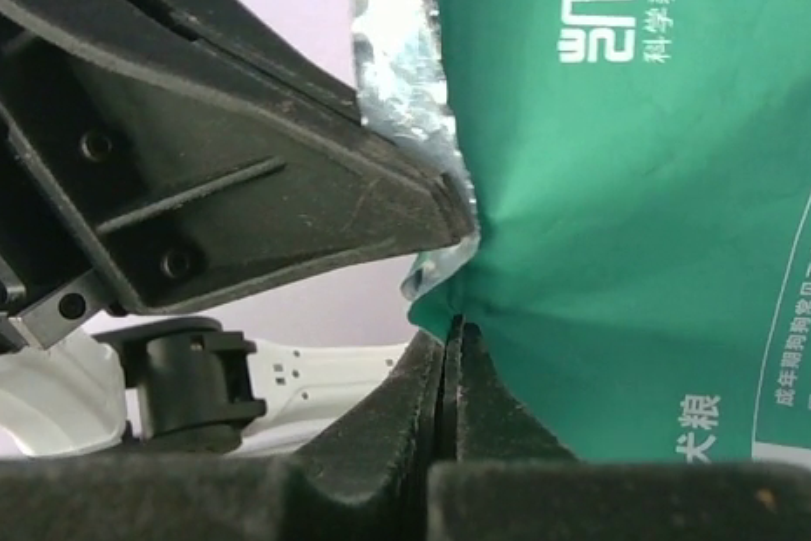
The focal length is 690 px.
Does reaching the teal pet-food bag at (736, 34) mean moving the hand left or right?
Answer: Right, I think.
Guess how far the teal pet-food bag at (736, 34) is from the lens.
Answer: 4.3 in from the camera.
